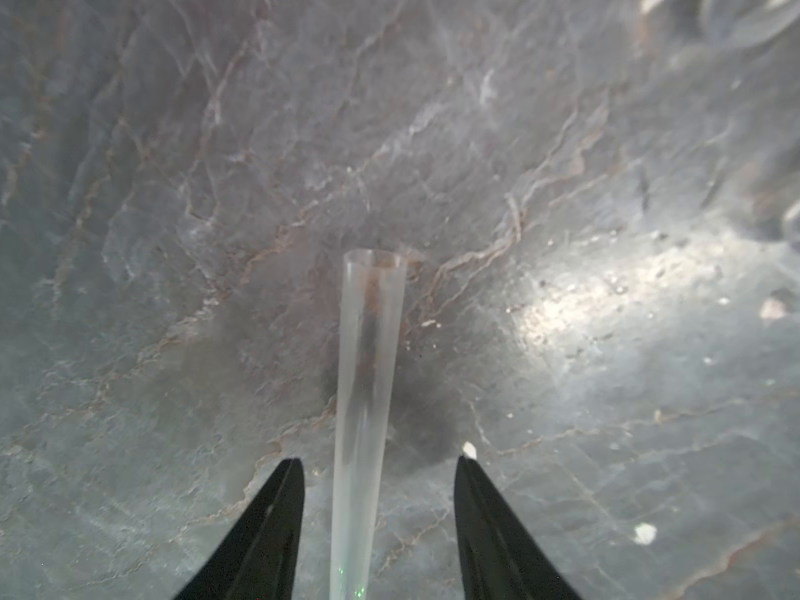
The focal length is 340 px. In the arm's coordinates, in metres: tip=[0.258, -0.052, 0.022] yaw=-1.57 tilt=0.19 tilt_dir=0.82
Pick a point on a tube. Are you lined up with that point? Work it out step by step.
Tube: at (375, 269)
Where the gripper would land: (383, 439)
Error right in the image ≈ -0.002 m
Error up in the image ≈ 0.055 m
Image right, in the arm's axes = (cos(yaw), sin(yaw)) = (cos(-1.57), sin(-1.57)) = (0.001, -1.000)
Image up, in the arm's axes = (-sin(yaw), cos(yaw)) = (1.000, 0.001)
Move = error right × image right + error up × image up = -0.002 × (0.001, -1.000) + 0.055 × (1.000, 0.001) = (0.055, 0.002) m
Goal = tip + move = (0.258, -0.052) + (0.055, 0.002) = (0.313, -0.050) m
Distance to move = √(0.055² + 0.002²) = 0.055 m
Lined up (within 0.02 m)? 0.055 ≥ 0.02, so no
